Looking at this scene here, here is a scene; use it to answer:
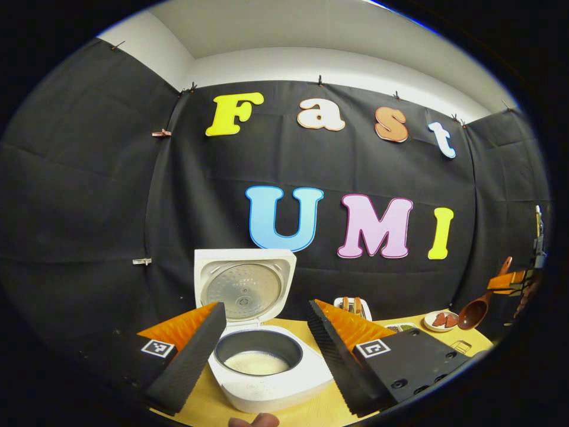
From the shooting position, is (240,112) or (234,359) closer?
(234,359)

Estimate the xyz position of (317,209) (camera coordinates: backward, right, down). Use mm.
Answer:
(-782, 138, -21)

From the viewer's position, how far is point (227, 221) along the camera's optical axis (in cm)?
79.2

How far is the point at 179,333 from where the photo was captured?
7.8 centimetres

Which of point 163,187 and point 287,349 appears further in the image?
point 163,187

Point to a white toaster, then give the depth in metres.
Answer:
(355, 306), 0.481 metres

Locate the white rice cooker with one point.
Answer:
[269,385]

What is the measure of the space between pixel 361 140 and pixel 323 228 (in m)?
0.51

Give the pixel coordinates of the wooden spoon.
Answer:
(474,311)

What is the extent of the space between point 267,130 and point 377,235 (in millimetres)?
740

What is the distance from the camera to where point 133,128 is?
23.46 inches

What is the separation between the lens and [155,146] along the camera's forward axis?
762 mm

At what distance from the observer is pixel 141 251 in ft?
2.27

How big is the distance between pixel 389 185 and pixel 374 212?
16.1 centimetres

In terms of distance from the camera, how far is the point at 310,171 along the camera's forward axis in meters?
0.80

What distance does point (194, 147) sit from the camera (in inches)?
32.55

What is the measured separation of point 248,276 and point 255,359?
0.28m

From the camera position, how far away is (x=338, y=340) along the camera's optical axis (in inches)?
3.14

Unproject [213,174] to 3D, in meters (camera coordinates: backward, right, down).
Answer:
(-0.813, -0.323, -0.209)
